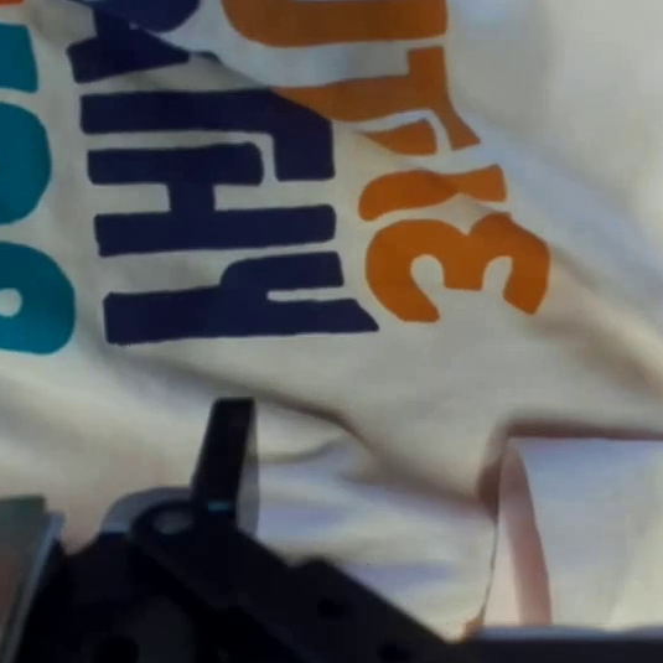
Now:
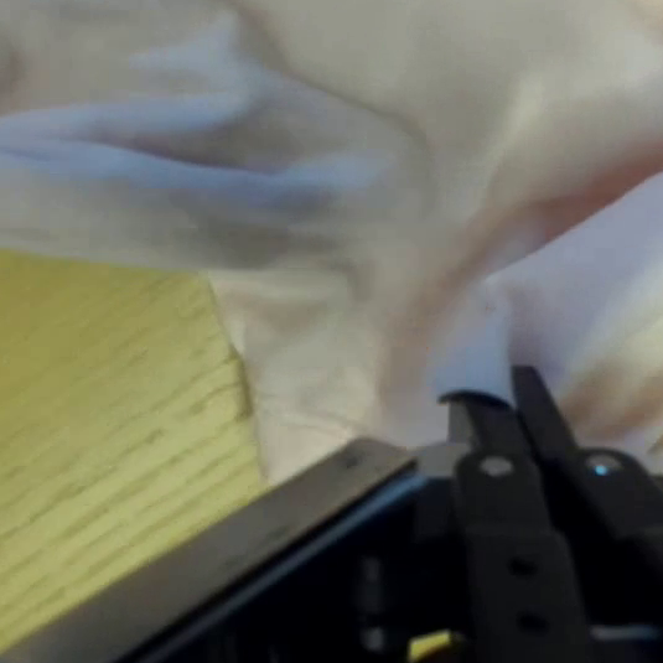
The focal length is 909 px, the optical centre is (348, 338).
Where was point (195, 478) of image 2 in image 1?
out of view
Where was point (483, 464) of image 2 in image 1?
on the gripper
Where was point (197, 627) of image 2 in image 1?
on the gripper
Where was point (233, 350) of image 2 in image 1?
out of view
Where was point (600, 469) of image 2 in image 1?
on the gripper
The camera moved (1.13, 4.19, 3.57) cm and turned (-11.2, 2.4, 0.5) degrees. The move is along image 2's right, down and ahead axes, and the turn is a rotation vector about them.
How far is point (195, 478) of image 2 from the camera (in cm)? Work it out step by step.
In image 1: out of view, so can't triangulate
Depth by eye ≈ 21.5 cm
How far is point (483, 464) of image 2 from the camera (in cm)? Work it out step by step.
In image 1: it moves with the camera, so can't triangulate
Depth by eye ≈ 12.8 cm
